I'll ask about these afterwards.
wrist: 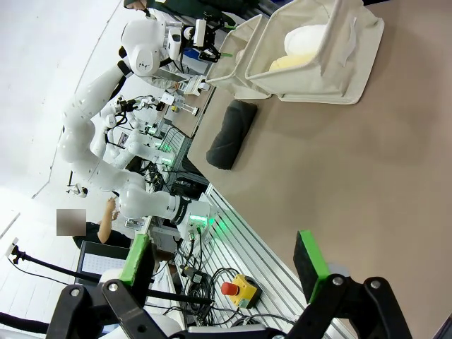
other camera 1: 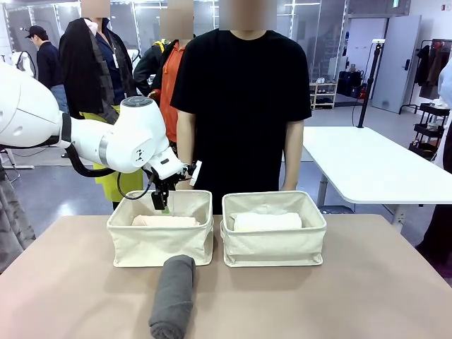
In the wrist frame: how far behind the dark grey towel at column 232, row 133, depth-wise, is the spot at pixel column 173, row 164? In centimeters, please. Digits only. 145.5
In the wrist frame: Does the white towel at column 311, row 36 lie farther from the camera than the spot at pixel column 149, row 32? No.
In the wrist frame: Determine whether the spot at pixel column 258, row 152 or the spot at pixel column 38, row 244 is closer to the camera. spot at pixel column 258, row 152
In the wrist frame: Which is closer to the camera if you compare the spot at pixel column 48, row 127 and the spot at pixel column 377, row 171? spot at pixel column 377, row 171
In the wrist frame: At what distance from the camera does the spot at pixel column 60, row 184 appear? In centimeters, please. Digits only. 447.8
